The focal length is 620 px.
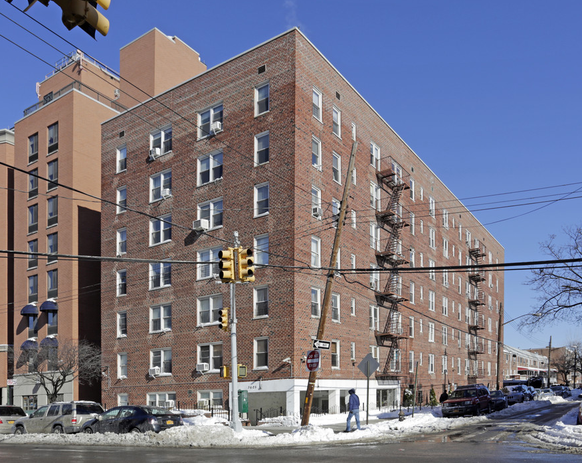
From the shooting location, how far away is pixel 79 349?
41.9 metres

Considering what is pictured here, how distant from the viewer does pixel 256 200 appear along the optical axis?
118 ft

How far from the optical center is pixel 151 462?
1555 centimetres

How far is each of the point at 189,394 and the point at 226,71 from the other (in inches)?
783

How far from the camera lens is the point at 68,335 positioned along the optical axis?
4540 centimetres

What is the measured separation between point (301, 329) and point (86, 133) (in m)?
26.3

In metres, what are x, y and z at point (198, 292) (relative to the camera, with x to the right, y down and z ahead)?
(-5.68, 3.75, 38.03)

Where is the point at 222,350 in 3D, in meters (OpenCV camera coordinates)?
(-3.95, 6.89, 35.97)

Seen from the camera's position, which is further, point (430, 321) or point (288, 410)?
point (430, 321)

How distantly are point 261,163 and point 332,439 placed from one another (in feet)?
61.8

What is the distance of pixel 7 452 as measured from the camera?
1963 centimetres

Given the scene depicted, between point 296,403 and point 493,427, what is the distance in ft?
34.7

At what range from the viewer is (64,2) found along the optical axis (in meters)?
5.51

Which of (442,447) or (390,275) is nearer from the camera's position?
(442,447)

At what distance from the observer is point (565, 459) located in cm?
1454

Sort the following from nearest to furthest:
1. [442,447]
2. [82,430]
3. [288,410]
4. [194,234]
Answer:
[442,447]
[82,430]
[288,410]
[194,234]

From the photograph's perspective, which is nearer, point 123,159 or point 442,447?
point 442,447

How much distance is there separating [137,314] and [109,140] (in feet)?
44.3

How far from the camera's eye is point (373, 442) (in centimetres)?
2048

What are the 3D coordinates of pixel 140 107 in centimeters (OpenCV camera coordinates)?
(-1077, -889, 4438)

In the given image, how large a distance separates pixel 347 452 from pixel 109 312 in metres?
30.0

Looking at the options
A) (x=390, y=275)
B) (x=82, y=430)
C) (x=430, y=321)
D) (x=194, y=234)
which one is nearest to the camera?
(x=82, y=430)

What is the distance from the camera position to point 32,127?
51.8 meters
